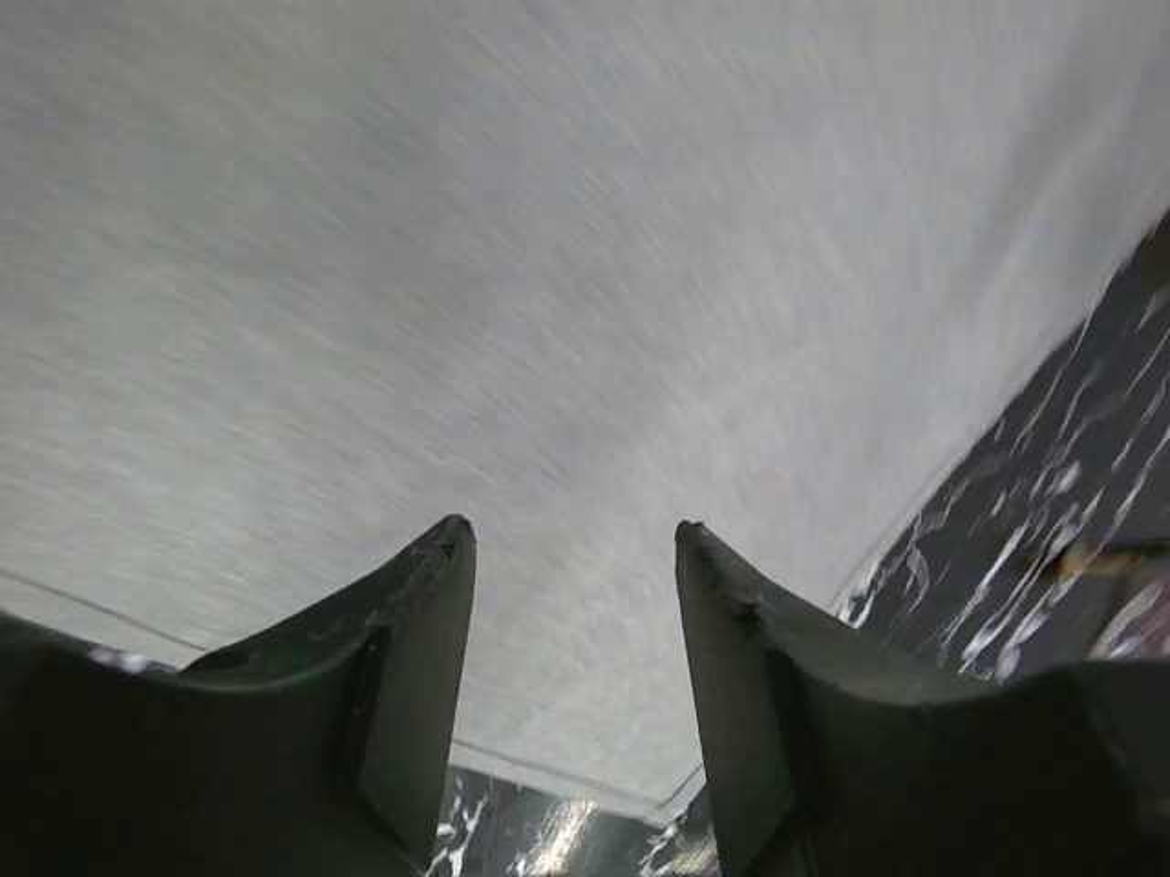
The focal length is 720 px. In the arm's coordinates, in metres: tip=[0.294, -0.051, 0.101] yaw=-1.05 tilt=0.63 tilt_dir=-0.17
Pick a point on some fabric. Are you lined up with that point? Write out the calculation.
Fabric: pixel (574, 274)
Where the gripper would land, going straight down: (458, 403)
Offset right in the image: about 0.040 m
Offset up in the image: about 0.038 m
Image right, in the arm's axes = (cos(yaw), sin(yaw)) = (cos(-1.05), sin(-1.05)) = (0.498, -0.867)
Image up, in the arm's axes = (-sin(yaw), cos(yaw)) = (0.867, 0.498)
Move = offset right * image right + offset up * image up = 0.040 * (0.498, -0.867) + 0.038 * (0.867, 0.498) = (0.053, -0.016) m
New position = tip + move = (0.294, -0.051) + (0.053, -0.016) = (0.347, -0.067) m
Length of the move = sqrt(0.053^2 + (-0.016)^2) = 0.055 m
Lined up (within 0.02 m)? 0.055 >= 0.02, so no
